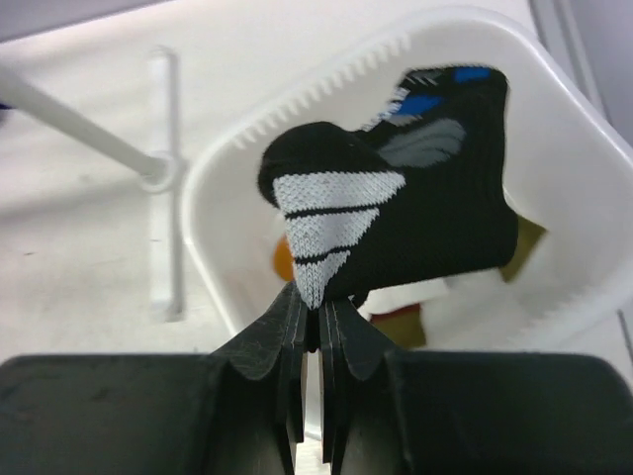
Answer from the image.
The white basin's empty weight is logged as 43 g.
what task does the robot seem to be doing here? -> moving an item into or out of a container
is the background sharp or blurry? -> The background is fairly blurry.
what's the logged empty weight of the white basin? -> The white basin's logged empty weight is 43 g.
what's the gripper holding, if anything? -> It's pinching a black piece of fabric with light stripes and some blue patches.
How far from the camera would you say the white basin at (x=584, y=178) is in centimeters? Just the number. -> 33.3
